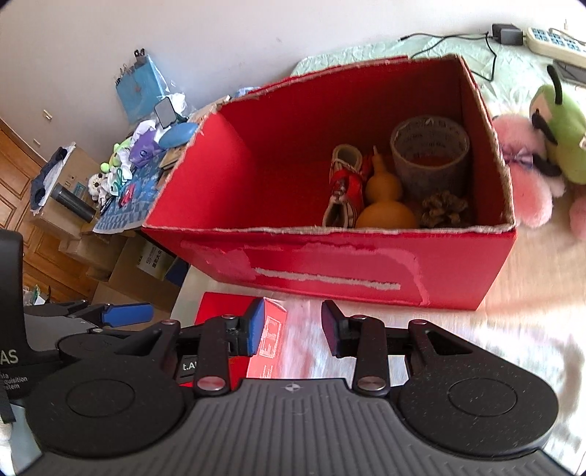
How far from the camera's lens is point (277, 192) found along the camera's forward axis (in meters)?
0.375

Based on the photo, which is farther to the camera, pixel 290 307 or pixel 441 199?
pixel 290 307

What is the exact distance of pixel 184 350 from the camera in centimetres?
8.2

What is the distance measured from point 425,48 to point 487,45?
5.74 inches

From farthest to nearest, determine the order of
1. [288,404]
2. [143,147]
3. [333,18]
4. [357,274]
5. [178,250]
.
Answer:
1. [143,147]
2. [333,18]
3. [178,250]
4. [357,274]
5. [288,404]

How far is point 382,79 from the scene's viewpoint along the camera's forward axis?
0.229m

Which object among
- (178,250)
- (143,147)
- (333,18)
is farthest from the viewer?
(143,147)

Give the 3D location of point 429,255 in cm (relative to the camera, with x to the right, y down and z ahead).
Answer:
(7.2, 1.0, 13.4)

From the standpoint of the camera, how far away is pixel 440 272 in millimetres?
147

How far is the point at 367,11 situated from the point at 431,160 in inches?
17.81

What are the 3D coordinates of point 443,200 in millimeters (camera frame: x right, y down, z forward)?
(133, -33, 215)

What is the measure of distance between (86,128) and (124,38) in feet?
2.281

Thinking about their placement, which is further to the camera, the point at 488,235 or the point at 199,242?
the point at 199,242

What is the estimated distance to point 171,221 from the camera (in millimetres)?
270

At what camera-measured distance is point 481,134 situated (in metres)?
0.149

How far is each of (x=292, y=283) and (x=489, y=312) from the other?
0.591 ft

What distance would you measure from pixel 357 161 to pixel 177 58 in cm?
73.6

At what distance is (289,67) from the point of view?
64.5cm

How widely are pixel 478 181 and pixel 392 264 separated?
0.119m

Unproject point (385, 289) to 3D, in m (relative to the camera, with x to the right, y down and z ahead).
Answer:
(0.068, 0.039, 0.194)

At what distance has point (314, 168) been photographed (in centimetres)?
36.6

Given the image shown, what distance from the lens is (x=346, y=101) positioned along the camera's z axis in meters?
0.266

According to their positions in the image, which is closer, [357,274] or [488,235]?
[488,235]
